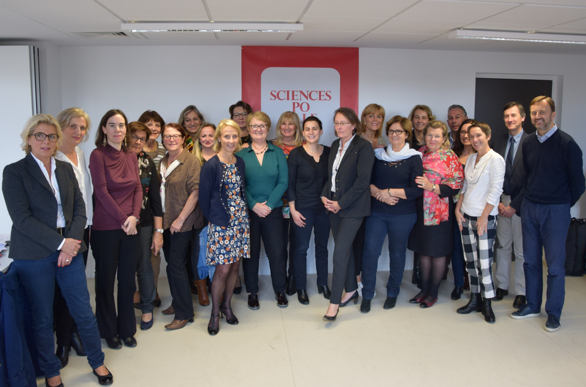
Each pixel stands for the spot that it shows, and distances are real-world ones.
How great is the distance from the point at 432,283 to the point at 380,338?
3.01 ft

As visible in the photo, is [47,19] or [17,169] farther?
[47,19]

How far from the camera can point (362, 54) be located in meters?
4.93

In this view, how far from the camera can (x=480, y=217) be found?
3.48 m

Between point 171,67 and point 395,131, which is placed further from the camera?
point 171,67

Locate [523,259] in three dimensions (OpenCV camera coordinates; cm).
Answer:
(224, 64, 389)

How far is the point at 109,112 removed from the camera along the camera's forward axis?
117 inches

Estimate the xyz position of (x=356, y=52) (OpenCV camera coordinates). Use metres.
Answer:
(0.77, -1.73, 4.90)

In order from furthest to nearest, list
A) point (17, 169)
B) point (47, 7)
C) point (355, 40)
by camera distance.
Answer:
point (355, 40) → point (47, 7) → point (17, 169)

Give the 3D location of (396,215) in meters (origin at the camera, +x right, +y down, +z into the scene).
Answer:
(0.93, 0.20, 3.60)

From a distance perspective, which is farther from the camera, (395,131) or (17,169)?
(395,131)

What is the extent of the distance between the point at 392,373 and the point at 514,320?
5.01ft

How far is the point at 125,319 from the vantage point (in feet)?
10.4

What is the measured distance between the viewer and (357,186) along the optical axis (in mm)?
3447

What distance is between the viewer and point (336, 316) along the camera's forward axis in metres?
3.62

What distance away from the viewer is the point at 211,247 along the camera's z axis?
3.25 metres

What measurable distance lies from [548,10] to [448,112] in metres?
1.69

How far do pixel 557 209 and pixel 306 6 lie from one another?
2.67m

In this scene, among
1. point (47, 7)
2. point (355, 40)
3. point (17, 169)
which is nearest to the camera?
point (17, 169)

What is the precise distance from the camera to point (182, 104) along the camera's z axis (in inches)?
188

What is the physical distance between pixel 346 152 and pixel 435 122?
86 centimetres

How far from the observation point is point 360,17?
3.54m

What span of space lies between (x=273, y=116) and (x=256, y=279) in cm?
204
